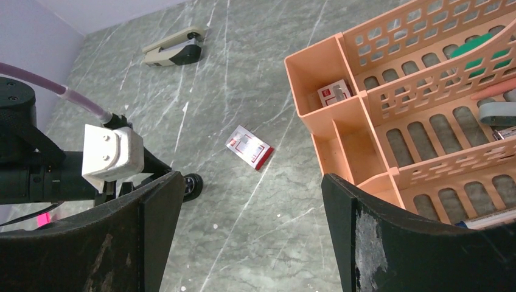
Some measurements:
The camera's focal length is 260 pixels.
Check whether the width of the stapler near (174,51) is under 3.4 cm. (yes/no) No
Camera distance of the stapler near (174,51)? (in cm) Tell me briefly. Roughly 51.7 cm from the viewpoint.
